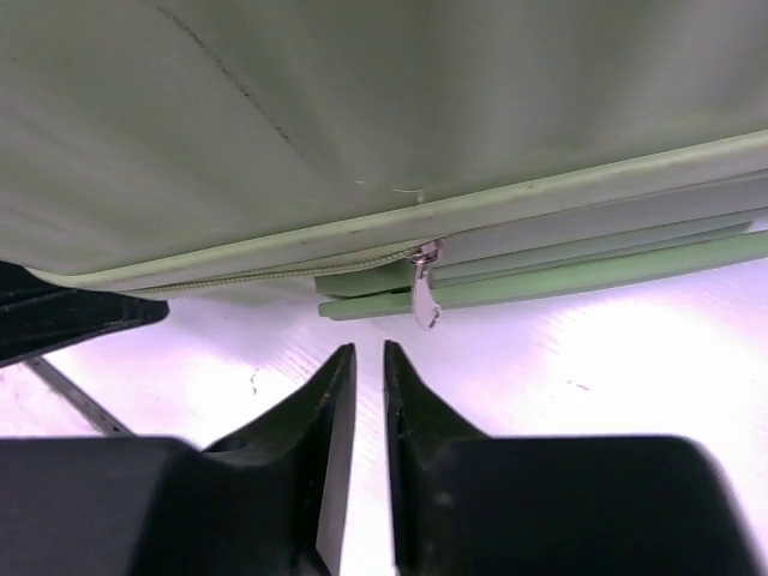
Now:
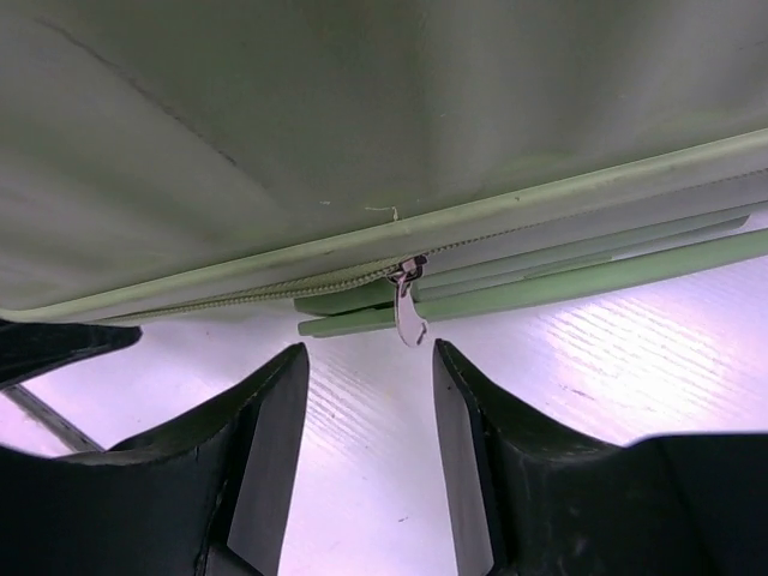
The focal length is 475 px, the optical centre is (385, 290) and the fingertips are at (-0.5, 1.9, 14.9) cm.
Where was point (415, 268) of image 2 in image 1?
[434, 251]
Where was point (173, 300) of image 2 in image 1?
[209, 273]
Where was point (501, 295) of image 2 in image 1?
[510, 285]
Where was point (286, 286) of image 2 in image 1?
[314, 263]
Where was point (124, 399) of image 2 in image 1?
[144, 376]
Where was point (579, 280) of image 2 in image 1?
[585, 273]
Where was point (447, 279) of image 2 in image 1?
[459, 269]
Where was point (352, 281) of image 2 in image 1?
[375, 260]
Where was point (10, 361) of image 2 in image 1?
[48, 330]
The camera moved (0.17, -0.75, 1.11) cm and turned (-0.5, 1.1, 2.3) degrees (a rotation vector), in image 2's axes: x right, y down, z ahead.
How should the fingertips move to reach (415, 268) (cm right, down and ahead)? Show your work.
Match in image 1: (434, 251)
Lens distortion: small
Without the rotation = (434, 251) rotated by (0.5, -1.1, -2.3) degrees = (423, 245)
Disparity in y = 245 - 268 = -23 px
Pixels from centre = 245 - 290 = -45 px
Depth = (focal length * move down - pixels from centre * move ahead) / disparity = (475 * (-0.75) - (-45) * 1.11) / (-23) = (-356.25 - (-49.95)) / (-23) = -306.3 / (-23) = 13.3 cm
Right of the camera = (x - centre x) * depth / focal length = (415 - 385) * 13.3 / 475 = 0.8 cm
Down from the camera = (y - centre y) * depth / focal length = (268 - 290) * 13.3 / 475 = -0.6 cm
Offset = (right, down, depth) - fingertips = (0.8, -0.6, 13.3) - (-0.5, 1.9, 14.9) = (1.3, -2.5, -1.6) cm
If I closed now, would that point be between the fingertips? no
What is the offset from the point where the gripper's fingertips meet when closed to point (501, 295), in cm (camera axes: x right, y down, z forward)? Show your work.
Match in image 1: (510, 285)
Lens distortion: small
Without the rotation = (510, 285) rotated by (0.5, -1.1, -2.3) degrees = (500, 276)
Disparity in y = 276 - 295 = -19 px
Pixels from centre = 276 - 290 = -14 px
Depth = (focal length * move down - pixels from centre * move ahead) / disparity = (475 * (-0.75) - (-14) * 1.11) / (-19) = (-356.25 - (-15.54)) / (-19) = -340.71 / (-19) = 17.9 cm
Right of the camera = (x - centre x) * depth / focal length = (501 - 385) * 17.9 / 475 = 4.4 cm
Down from the camera = (y - centre y) * depth / focal length = (295 - 290) * 17.9 / 475 = 0.2 cm
Offset = (right, down, depth) - fingertips = (4.4, 0.2, 17.9) - (-0.5, 1.9, 14.9) = (4.9, -1.7, 3.0) cm
If I closed now, would that point be between the fingertips? no
